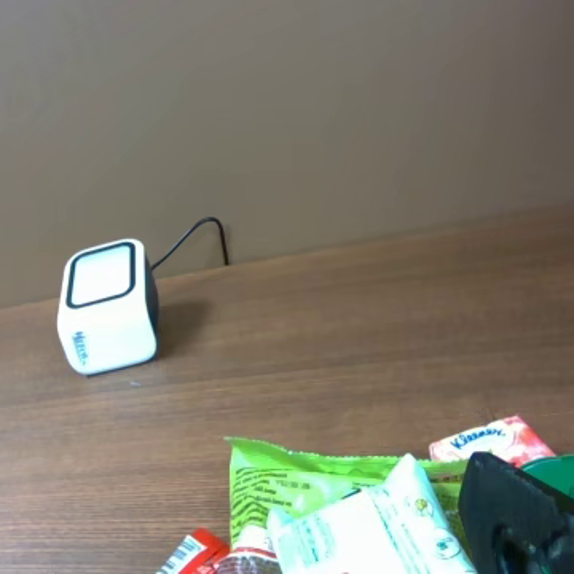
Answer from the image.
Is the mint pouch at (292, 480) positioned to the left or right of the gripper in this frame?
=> Hmm, right.
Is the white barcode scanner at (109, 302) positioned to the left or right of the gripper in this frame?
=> Hmm, left.
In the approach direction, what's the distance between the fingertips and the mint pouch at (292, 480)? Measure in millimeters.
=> Estimated 127 mm.
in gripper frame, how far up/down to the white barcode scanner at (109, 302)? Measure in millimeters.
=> Shift 146 mm down.
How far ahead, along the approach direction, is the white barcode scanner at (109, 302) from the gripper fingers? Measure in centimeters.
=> I'd say 36.6 cm.
